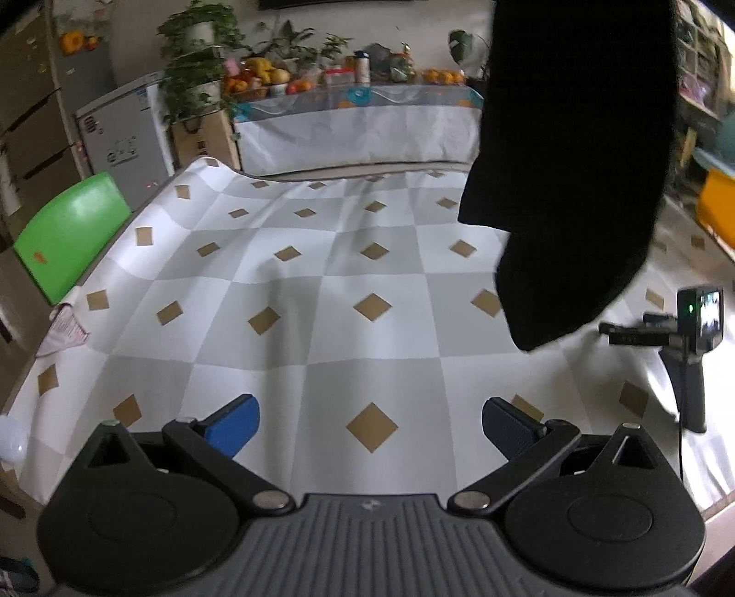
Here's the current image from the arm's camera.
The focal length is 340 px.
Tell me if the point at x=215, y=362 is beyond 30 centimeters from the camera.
yep
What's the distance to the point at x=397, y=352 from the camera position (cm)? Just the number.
42.6
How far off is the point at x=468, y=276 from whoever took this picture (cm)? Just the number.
55.0
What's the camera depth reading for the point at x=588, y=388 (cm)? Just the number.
36.0
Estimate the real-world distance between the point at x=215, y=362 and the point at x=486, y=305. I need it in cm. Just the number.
39.4
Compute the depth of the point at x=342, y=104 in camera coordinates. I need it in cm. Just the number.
141.3
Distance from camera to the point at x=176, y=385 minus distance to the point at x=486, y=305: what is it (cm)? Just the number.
-6.6
